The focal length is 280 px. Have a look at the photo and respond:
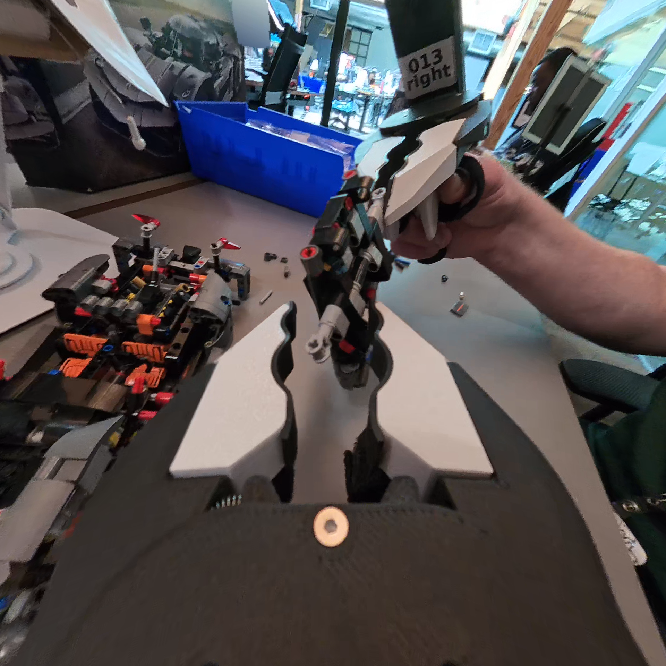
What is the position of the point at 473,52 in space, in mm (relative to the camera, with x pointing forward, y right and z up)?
(4776, 2398, 4793)

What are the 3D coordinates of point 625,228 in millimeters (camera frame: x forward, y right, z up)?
(3593, 3767, 1349)

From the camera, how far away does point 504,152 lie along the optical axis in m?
1.691

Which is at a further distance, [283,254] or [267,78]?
[267,78]

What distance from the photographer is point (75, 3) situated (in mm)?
233

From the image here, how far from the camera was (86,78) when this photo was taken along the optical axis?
0.326 m

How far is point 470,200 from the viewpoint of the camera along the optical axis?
199 mm

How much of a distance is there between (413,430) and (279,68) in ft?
8.628

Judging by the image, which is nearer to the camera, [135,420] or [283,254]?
[135,420]

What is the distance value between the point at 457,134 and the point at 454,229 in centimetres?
10.7

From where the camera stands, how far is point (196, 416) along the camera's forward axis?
7.4 centimetres

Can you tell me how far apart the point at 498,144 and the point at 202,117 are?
3954 millimetres

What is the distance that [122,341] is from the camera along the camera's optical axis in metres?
0.181

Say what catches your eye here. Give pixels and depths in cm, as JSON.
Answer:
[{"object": "grey table", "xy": [468, 324], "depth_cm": 34.7}]

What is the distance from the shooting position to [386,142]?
0.200 metres

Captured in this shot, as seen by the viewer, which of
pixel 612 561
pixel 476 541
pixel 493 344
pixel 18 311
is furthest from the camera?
pixel 493 344

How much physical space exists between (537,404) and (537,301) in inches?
4.75

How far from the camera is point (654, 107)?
274.2 cm
